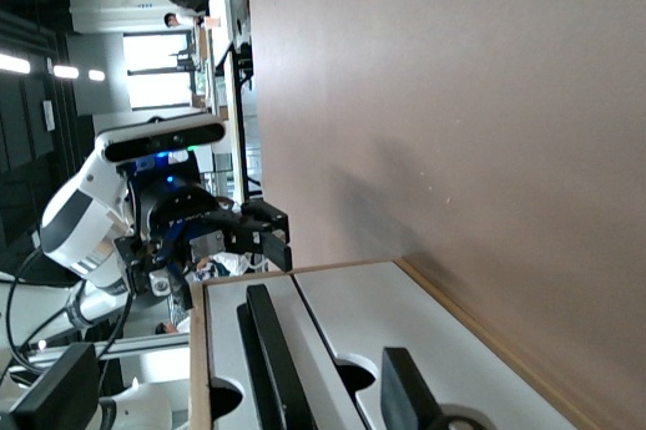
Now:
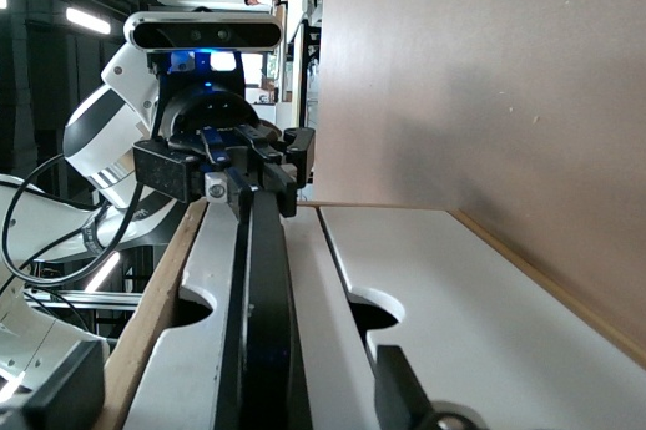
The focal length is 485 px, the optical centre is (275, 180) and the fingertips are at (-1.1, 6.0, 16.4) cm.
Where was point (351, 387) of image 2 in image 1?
out of view
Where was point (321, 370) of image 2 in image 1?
out of view
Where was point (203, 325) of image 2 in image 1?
[241, 410]
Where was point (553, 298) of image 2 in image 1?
[476, 338]
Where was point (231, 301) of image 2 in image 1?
[253, 383]
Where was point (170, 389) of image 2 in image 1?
out of view
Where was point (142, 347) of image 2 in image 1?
out of view
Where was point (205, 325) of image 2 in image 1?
[242, 409]
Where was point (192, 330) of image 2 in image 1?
[235, 416]
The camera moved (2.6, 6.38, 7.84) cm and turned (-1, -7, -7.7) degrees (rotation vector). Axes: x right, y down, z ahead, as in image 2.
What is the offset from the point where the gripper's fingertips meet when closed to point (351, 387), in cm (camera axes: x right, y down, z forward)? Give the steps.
Match in image 1: out of view, so can't triangulate
Depth by eye ~ 15.6 cm
Right of the camera = (x - centre x) * depth / focal length = (351 - 275) * 15.6 / 485 = 2.4 cm
Down from the camera = (y - centre y) * depth / focal length = (387 - 180) * 15.6 / 485 = 6.7 cm
From the fingertips = (right, down, depth) - fingertips = (2.4, 6.7, 15.6) - (-1.1, 6.0, 16.4) = (3.5, 0.7, -0.8) cm
Would the fingertips close on that exact spot? maybe
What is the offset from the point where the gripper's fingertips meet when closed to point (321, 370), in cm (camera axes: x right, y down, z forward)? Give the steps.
Match in image 1: out of view, so can't triangulate
Depth by eye ~ 16.3 cm
Right of the camera = (x - centre x) * depth / focal length = (321 - 275) * 16.3 / 485 = 1.5 cm
Down from the camera = (y - centre y) * depth / focal length = (370 - 180) * 16.3 / 485 = 6.4 cm
From the fingertips = (right, down, depth) - fingertips = (1.5, 6.4, 16.3) - (-1.1, 6.0, 16.4) = (2.6, 0.4, -0.1) cm
Would the fingertips close on that exact spot? maybe
